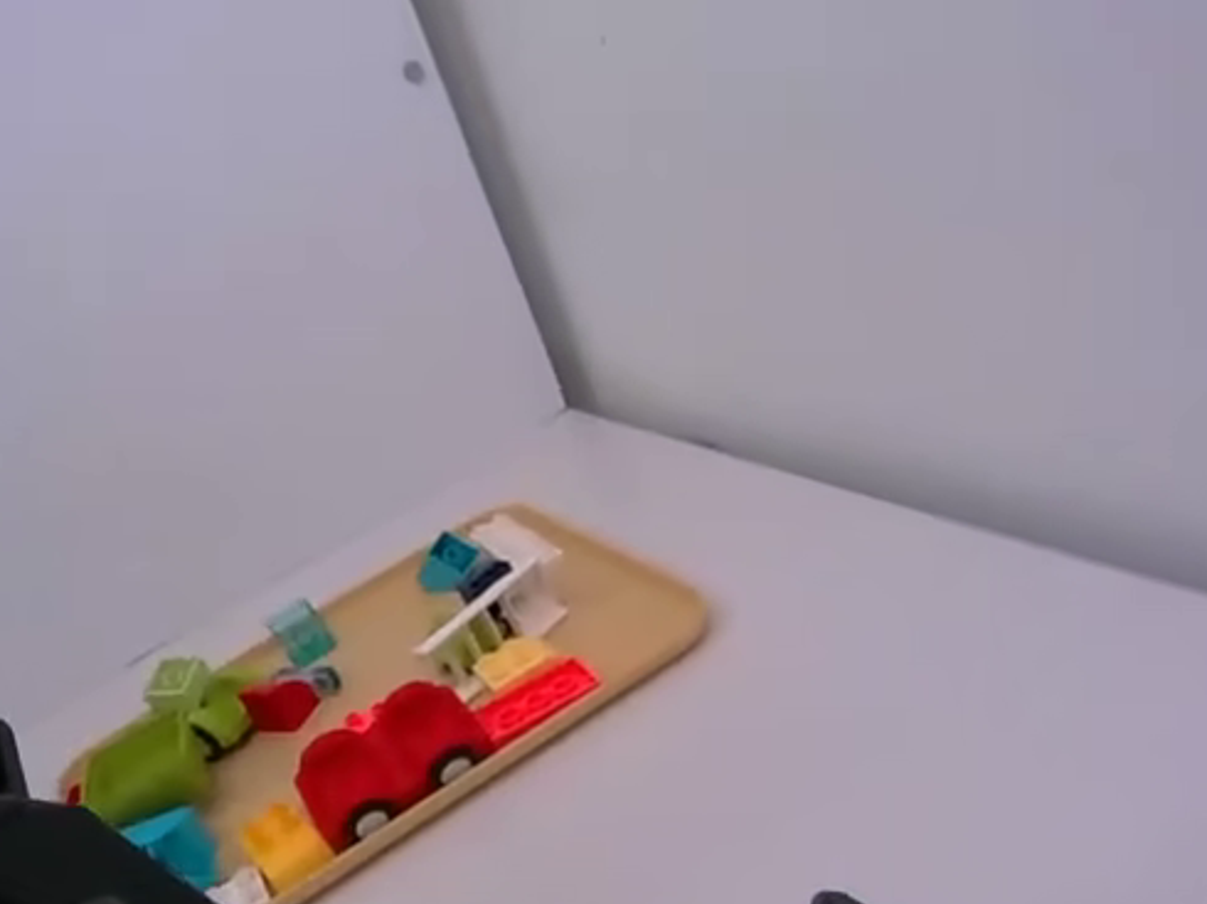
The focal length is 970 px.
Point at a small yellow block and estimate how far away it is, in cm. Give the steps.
Pixel: (282, 843)
Edges: (255, 866), (310, 825)
Apparent span = √((310 − 255)² + (866 − 825)²) = 69 px
True span ≈ 3.3 cm
Distance from the camera = focal length × true span / apparent span = 970 × 3.3 / 69 = 46.4 cm
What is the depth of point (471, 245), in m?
0.799
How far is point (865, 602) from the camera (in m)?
0.484
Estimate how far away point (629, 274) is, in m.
0.709
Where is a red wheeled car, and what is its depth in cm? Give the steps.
Pixel: (358, 777)
Edges: (308, 809), (464, 706)
Apparent span = √((464 − 308)² + (809 − 706)²) = 187 px
True span ≈ 9.3 cm
Distance from the camera = focal length × true span / apparent span = 970 × 9.3 / 187 = 48.2 cm
